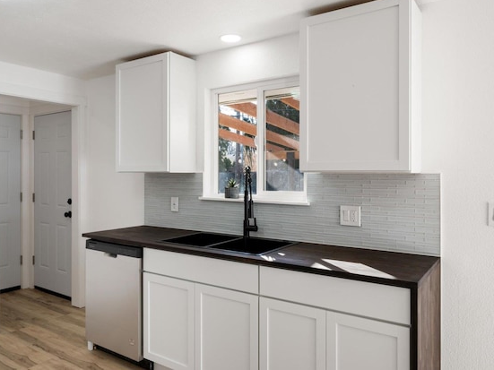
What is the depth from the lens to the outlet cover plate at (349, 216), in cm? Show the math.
Edge pixels: (339, 216), (361, 216)
Real size across the line of sight ≈ 13.5 cm
Apparent size = 361 - 339 = 22 px
Focal length ≈ 400 px
Depth = focal length · real size / apparent size = 400 · 13.5 / 22 = 245.5 cm
